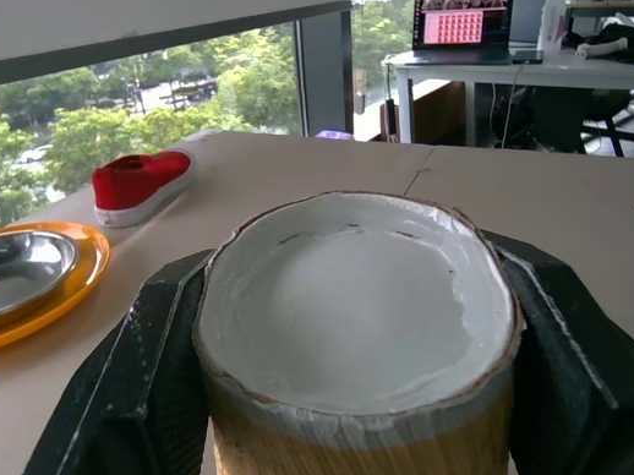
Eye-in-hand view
Tell me how much more distant point column 428, row 18 is than point column 570, row 279. Tell me briefly. Answer: 54.9 inches behind.
Does point column 425, row 282 sit beyond the 1 inch mark from the camera? Answer: yes
How much distance separates the camera from point column 485, row 321? Tell me briefly. Answer: The camera is 2.8 inches from point column 485, row 321.
Which has more distance from the camera: point column 415, row 462 or point column 331, row 218? Tell me briefly. Answer: That's point column 331, row 218.
If I'm looking through this camera, how far away is point column 437, row 320? Tell me briefly. Answer: Point column 437, row 320 sits about 2.9 inches away.
